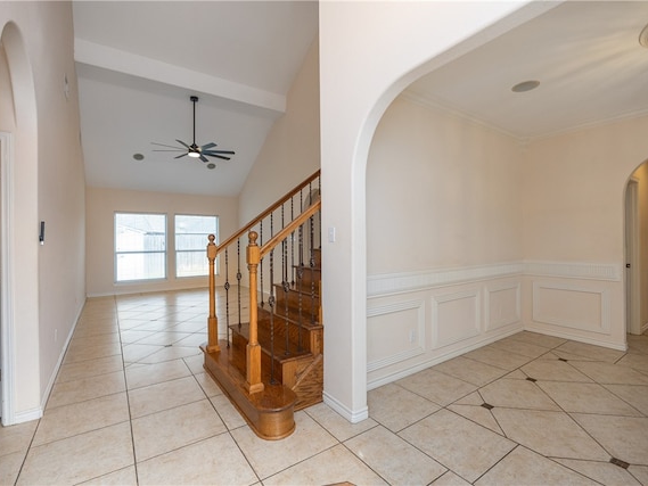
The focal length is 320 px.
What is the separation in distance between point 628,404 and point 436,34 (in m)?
2.99

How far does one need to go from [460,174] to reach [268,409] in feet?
9.85

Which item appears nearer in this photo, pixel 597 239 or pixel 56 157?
pixel 56 157

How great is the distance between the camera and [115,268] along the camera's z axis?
772cm

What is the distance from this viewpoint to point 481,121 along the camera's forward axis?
367 cm

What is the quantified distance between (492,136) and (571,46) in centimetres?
163

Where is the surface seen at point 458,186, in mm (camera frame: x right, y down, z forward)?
(1490, -630, 3464)

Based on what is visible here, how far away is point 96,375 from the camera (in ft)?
9.90

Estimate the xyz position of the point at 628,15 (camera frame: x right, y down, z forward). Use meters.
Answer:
(1.93, -1.45, 1.97)

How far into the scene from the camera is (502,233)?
13.2 feet

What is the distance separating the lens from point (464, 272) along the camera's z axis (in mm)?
3480

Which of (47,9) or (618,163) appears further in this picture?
(618,163)

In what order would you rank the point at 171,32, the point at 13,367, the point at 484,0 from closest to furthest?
the point at 484,0 → the point at 13,367 → the point at 171,32

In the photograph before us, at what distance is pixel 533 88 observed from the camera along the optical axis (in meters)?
2.94

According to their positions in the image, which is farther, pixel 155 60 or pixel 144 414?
pixel 155 60

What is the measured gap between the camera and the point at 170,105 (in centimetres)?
573

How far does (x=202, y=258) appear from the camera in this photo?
29.1 feet

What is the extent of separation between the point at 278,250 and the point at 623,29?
17.3 ft

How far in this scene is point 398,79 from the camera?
1838 millimetres

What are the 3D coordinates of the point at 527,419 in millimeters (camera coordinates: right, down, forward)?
(1446, 1250, 2209)

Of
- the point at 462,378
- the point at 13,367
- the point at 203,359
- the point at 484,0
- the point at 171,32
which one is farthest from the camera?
the point at 171,32

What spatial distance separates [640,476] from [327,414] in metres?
1.79

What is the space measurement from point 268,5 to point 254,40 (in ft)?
2.04
